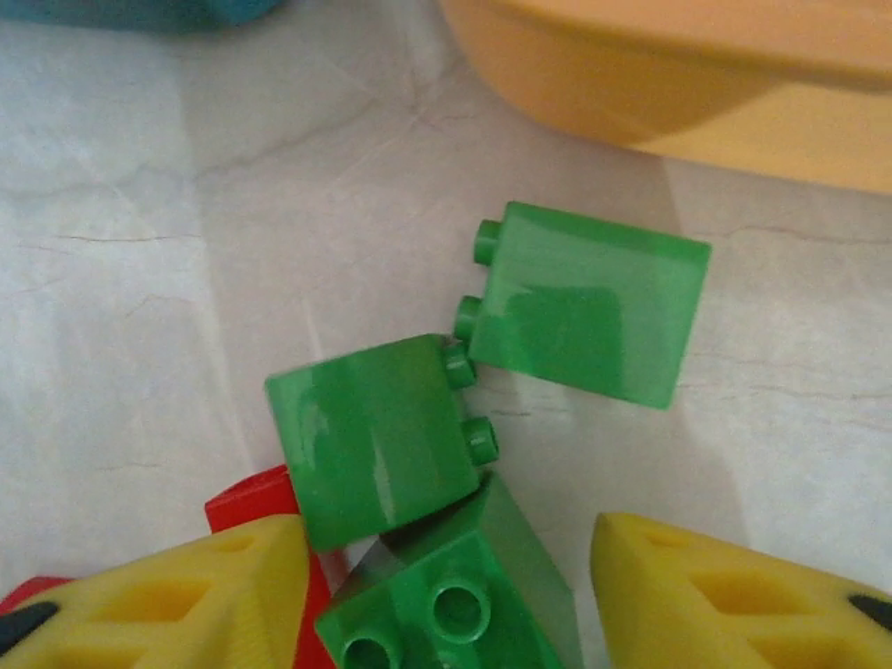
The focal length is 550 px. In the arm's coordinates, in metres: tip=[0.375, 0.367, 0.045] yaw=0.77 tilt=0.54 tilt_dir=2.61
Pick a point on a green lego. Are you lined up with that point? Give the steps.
Green lego: pixel (467, 608)
Spot straight below the gripper: (448, 542)
Gap right in the image ≈ 0.004 m
Gap up in the image ≈ -0.004 m
Image right, in the arm's axes = (cos(yaw), sin(yaw)) = (cos(0.77), sin(0.77)) = (0.718, 0.696)
Image up, in the arm's axes = (-sin(yaw), cos(yaw)) = (-0.696, 0.718)
Move = gap right × image right + gap up × image up = 0.004 × (0.718, 0.696) + (-0.004) × (-0.696, 0.718) = (0.006, 0.000) m
New position = tip + move = (0.375, 0.367) + (0.006, 0.000) = (0.381, 0.367) m
Length of the move = √(0.006² + 0.000²) = 0.006 m
Lined up (within 0.02 m)? 0.006 < 0.02, so yes
